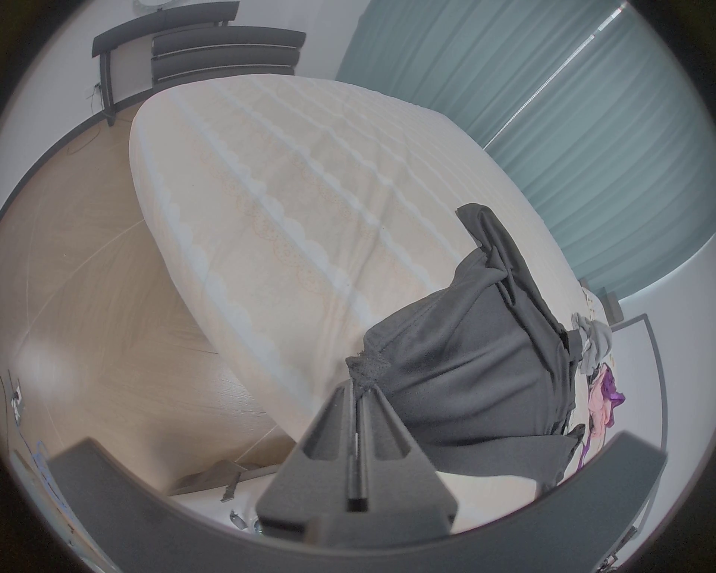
- Give an estimate of the distance between point (x=444, y=317) and point (x=316, y=367). Give it in m. Roughly is fine. Format: JSON
- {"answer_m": 0.11}
- Is point (x=316, y=367) at a shallower depth than point (x=444, y=317)? Format: JSON
- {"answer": true}
- Find the depth of point (x=199, y=191). Give it in m. Roughly is fine. Format: JSON
- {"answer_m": 0.13}
- Please tell me the depth of point (x=257, y=376) as seen from the camera. Give it in m. Roughly is fine. Format: JSON
- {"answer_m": 0.11}
